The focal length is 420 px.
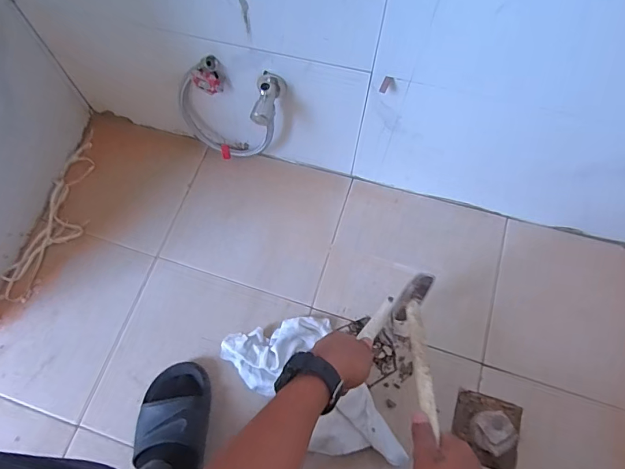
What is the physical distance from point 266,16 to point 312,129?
232 millimetres

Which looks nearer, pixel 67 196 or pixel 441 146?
pixel 441 146

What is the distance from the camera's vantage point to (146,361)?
703 millimetres

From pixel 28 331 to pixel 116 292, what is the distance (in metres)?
0.162

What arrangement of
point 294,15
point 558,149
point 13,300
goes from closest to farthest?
point 294,15
point 558,149
point 13,300

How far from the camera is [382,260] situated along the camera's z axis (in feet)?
2.571

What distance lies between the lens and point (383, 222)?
80.5 centimetres

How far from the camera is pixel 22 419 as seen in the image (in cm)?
67.2

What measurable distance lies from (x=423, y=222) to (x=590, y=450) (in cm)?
44.5

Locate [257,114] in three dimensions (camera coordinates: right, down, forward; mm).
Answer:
(-82, -178, 621)

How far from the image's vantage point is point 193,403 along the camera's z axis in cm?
63.5

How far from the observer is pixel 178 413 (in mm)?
624

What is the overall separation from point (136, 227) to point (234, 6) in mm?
451

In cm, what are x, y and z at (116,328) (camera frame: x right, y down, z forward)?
(-34.1, 16.3, 72.0)

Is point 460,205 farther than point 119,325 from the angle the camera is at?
Yes

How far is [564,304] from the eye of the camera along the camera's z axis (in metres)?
0.763

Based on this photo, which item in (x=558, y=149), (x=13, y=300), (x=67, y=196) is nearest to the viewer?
(x=558, y=149)

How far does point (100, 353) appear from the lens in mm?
707

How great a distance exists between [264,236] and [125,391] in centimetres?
35.4

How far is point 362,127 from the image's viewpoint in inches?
27.09

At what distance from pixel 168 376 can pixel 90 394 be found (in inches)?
5.67

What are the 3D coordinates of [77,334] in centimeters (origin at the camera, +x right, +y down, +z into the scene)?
(-40.8, 17.3, 71.2)

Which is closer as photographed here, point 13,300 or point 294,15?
point 294,15
